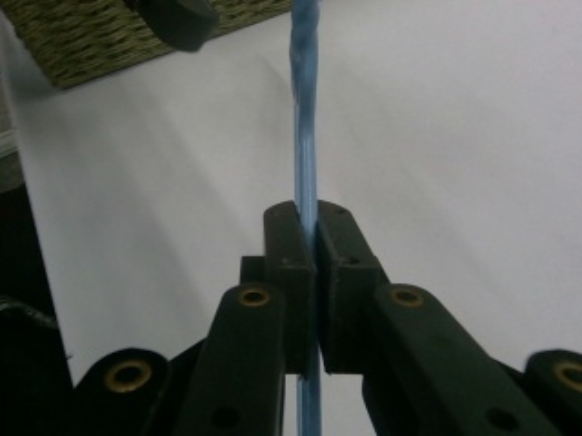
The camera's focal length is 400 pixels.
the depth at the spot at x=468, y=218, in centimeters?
26.0 cm or so.

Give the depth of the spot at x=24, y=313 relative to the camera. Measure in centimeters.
Maybe 28.1 cm.

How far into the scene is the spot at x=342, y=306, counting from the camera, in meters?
The spot at x=342, y=306 sits about 0.075 m away.

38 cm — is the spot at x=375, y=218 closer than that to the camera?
Yep

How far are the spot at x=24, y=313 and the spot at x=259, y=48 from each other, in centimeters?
About 28.5 cm, straight-line.

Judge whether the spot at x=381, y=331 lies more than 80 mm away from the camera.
Nope

